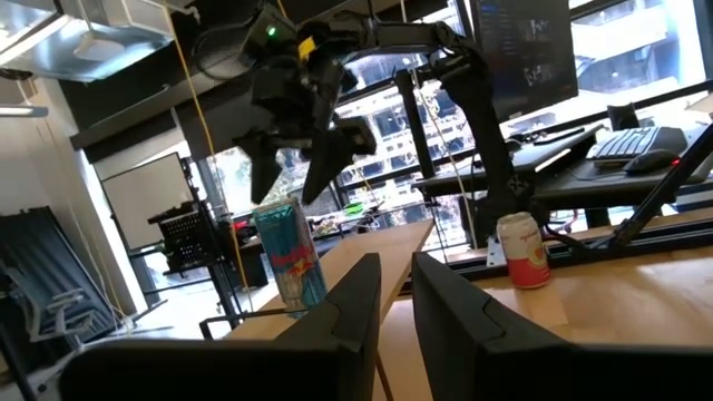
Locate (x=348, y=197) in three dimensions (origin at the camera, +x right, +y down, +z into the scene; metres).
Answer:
(-0.113, -0.063, 3.518)

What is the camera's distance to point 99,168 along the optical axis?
4.126 meters

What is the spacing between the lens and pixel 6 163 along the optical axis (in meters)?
3.510

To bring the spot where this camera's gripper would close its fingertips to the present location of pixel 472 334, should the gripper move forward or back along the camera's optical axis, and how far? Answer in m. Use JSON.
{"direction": "back", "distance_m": 0.049}

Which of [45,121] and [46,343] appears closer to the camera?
[46,343]

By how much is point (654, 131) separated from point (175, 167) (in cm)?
356.1

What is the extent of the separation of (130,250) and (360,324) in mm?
4543

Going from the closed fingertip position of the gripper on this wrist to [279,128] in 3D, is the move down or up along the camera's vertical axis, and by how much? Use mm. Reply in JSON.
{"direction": "up", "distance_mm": 110}

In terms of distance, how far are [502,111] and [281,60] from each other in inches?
28.39

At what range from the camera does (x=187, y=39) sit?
3.416m

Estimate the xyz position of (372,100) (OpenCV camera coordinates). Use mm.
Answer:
(118, -947, 3304)

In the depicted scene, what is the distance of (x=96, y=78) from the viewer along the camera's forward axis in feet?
11.129

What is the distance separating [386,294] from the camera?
411 millimetres

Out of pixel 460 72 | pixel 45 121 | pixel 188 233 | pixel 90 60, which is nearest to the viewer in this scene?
pixel 460 72

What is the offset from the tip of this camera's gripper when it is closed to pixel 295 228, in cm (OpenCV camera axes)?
(-7.6, 0.6, 26.3)

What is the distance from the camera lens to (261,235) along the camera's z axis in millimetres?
375

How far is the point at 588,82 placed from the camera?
2.918 meters

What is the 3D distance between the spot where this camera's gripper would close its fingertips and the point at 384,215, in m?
3.121

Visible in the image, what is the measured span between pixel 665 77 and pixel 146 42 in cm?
429.5

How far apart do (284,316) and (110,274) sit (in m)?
4.640

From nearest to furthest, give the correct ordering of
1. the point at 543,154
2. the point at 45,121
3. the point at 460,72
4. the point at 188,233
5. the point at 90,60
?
the point at 460,72
the point at 543,154
the point at 188,233
the point at 90,60
the point at 45,121

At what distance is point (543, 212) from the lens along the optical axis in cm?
64.9

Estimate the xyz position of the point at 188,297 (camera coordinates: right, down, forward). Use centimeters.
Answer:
(-187.1, 102.7, 392.7)

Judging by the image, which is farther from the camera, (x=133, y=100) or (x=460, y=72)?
(x=133, y=100)

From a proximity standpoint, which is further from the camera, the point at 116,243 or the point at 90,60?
the point at 116,243

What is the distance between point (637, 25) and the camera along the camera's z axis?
2745 mm

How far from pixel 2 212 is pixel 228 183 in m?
2.088
